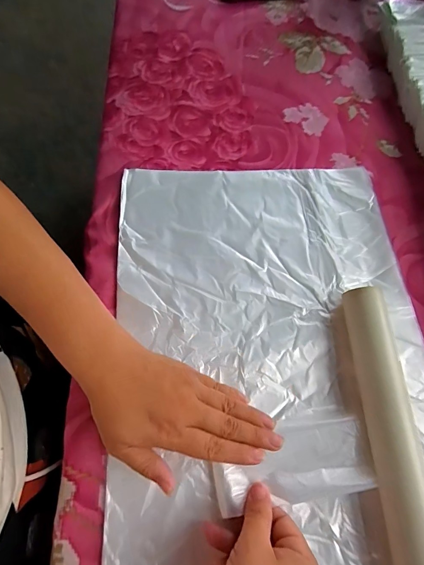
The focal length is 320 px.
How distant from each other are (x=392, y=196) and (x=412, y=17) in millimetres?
299

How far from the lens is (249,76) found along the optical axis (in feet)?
1.509

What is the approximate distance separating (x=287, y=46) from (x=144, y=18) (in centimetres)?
22.8

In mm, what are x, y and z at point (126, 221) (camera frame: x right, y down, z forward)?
(-96, -69, 367)

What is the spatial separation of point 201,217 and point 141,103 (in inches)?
7.90

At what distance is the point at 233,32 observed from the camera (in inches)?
19.03

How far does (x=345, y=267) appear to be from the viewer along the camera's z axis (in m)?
0.359

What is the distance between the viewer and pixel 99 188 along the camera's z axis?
0.385 metres

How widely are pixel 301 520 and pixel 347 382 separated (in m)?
0.120

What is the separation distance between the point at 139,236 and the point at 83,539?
27.0cm

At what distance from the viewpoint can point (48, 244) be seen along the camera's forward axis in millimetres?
284

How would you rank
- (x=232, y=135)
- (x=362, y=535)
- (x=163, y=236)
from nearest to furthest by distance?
(x=362, y=535) < (x=163, y=236) < (x=232, y=135)

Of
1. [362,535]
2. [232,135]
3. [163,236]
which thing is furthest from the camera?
[232,135]

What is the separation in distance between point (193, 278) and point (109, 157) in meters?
0.193

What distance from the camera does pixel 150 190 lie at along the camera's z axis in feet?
1.261

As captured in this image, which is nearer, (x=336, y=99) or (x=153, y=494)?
(x=153, y=494)

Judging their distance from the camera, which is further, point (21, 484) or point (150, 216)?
point (150, 216)

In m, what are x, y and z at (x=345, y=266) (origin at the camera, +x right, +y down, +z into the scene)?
(0.150, -0.018, 0.359)

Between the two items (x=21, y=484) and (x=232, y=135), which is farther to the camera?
(x=232, y=135)

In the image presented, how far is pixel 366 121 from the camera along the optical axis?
0.441m

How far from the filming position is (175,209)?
372 millimetres

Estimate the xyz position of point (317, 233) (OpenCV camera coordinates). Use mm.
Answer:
(122, -57, 371)

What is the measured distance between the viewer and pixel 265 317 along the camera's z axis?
1.092 ft
